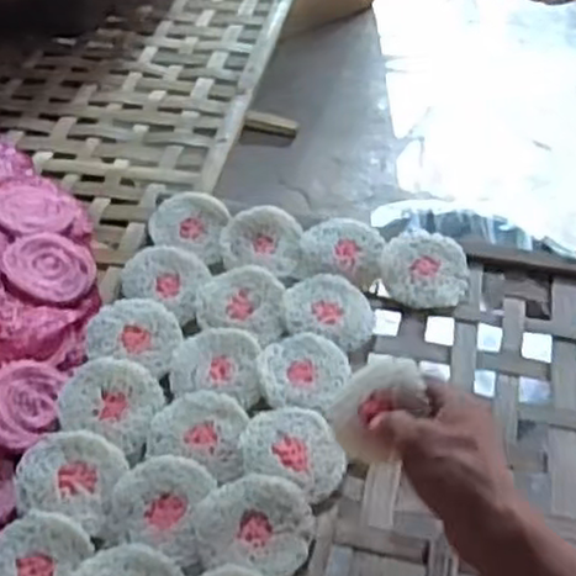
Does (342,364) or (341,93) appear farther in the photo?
(341,93)

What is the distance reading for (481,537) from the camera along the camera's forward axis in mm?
505

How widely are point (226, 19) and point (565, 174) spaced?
1.304 m

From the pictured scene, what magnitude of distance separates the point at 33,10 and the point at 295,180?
47.58 inches

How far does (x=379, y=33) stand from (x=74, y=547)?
2.193 m

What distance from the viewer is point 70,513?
2.002 ft

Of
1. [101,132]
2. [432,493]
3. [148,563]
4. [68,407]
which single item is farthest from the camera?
[101,132]

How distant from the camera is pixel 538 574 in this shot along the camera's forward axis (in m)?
0.476

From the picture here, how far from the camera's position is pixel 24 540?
59.0cm

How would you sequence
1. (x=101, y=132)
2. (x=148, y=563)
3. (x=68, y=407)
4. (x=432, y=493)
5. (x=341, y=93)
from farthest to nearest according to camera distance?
(x=341, y=93), (x=101, y=132), (x=68, y=407), (x=148, y=563), (x=432, y=493)

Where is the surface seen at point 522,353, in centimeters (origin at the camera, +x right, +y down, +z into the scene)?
(19.1, 5.3, 73.2)

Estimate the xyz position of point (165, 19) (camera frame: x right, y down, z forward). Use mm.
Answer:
(-148, -326, 1075)

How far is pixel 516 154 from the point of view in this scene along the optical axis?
217.1 centimetres

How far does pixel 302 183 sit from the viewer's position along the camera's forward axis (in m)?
2.182

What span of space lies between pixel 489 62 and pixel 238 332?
1972 mm

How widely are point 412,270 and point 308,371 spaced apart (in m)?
0.136

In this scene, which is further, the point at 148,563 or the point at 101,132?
the point at 101,132

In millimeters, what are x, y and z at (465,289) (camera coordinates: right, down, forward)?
(152, 1, 763)

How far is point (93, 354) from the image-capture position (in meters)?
0.684

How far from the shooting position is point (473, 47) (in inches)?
100.18

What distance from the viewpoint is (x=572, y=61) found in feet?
8.004

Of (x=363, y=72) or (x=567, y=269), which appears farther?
(x=363, y=72)

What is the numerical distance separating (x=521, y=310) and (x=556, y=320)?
0.030m
